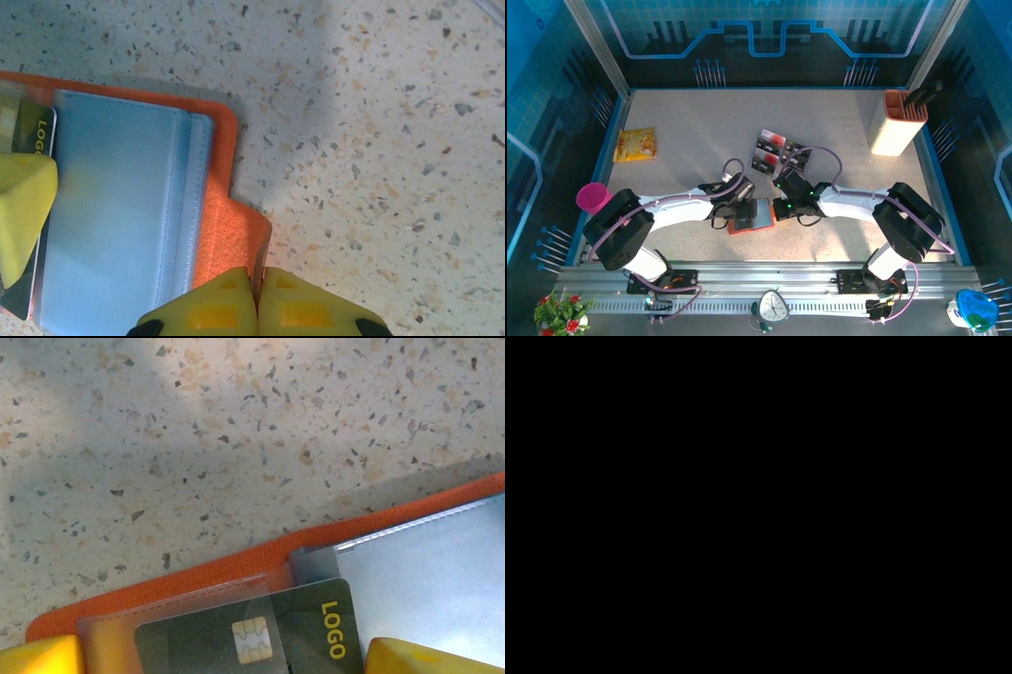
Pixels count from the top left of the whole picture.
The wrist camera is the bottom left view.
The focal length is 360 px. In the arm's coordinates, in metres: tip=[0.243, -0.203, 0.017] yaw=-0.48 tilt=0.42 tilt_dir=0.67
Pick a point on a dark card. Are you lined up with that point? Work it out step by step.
Dark card: at (246, 671)
Spot straight below the gripper: (223, 656)
Offset right in the image ~ 0.005 m
Offset up in the image ~ -0.001 m
Image right, in the arm's axes = (cos(yaw), sin(yaw)) = (cos(-0.48), sin(-0.48)) = (0.887, -0.462)
Image up, in the arm's axes = (-sin(yaw), cos(yaw)) = (0.462, 0.887)
Move = offset right * image right + offset up * image up = 0.005 * (0.887, -0.462) + (-0.001) * (0.462, 0.887) = (0.004, -0.003) m
Target = tip + move = (0.243, -0.203) + (0.004, -0.003) = (0.247, -0.206) m
Length of the move = sqrt(0.004**2 + (-0.003)**2) = 0.005 m
Lined up (within 0.02 m)? 0.005 < 0.02, so yes
